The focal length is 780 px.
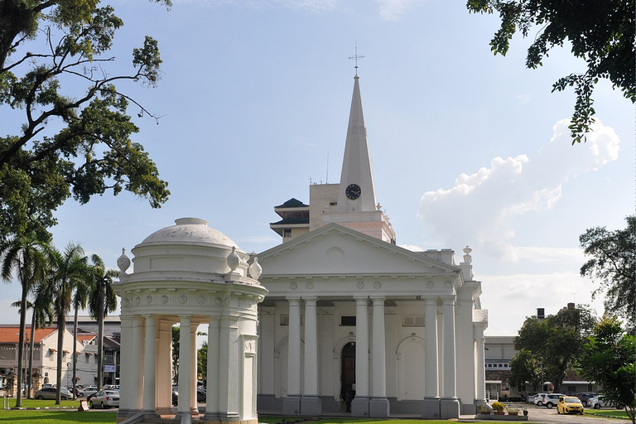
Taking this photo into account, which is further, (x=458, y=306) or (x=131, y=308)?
(x=458, y=306)

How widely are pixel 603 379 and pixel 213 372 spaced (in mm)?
13042

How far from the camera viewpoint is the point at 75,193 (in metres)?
24.6

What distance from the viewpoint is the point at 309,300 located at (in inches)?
1679

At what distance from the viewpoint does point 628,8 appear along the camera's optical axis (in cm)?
1337

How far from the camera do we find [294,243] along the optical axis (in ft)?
141

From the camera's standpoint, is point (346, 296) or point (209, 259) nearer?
point (209, 259)

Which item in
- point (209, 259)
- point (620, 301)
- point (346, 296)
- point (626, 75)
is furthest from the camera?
point (620, 301)

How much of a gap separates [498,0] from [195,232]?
1138cm

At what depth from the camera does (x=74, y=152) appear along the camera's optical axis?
964 inches

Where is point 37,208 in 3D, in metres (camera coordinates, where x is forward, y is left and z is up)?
(23.97, 8.63, 0.11)

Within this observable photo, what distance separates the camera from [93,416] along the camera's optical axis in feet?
126

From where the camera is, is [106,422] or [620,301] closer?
[106,422]

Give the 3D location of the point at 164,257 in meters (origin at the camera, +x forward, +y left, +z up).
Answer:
(22.38, 4.42, -1.32)

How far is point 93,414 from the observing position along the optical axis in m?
40.0

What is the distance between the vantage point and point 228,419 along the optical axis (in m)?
22.1

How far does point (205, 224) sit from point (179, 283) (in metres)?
3.04

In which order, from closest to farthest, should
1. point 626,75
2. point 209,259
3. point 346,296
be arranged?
point 626,75 → point 209,259 → point 346,296

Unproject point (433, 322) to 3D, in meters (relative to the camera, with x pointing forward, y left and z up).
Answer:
(41.16, -6.11, -5.85)

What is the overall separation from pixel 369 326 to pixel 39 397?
32.7 meters

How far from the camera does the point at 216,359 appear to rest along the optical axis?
22.3m

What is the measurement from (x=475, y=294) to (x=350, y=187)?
1070 centimetres

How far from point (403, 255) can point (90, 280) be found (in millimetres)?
26132
